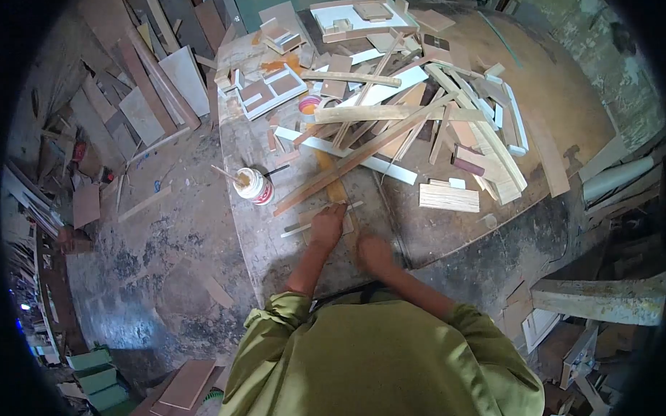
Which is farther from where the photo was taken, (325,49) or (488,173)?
(325,49)

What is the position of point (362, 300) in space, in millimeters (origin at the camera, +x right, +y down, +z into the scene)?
(61, 191, 429)

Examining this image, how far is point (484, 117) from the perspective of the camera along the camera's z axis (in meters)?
0.569

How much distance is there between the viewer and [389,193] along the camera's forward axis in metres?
0.559

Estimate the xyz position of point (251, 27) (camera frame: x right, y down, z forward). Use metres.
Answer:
(-0.760, -1.629, 1.406)

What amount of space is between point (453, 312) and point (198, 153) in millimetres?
2133

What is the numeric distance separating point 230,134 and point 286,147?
0.233m

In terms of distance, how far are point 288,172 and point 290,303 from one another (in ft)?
1.304

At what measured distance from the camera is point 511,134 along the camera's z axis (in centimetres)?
56.5

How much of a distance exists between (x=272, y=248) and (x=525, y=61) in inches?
63.90

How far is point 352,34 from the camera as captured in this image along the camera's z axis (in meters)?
0.690

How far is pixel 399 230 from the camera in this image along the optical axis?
0.557m

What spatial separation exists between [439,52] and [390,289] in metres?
0.841

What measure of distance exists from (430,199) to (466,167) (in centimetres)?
14.9

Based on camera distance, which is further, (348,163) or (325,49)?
(325,49)

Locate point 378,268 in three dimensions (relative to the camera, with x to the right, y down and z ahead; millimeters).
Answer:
(98, 132, 465)

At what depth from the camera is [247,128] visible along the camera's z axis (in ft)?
2.279

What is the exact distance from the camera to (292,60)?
74.3 cm

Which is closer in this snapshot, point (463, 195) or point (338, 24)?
point (463, 195)

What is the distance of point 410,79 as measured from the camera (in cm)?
57.1

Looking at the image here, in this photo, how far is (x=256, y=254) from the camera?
614 millimetres
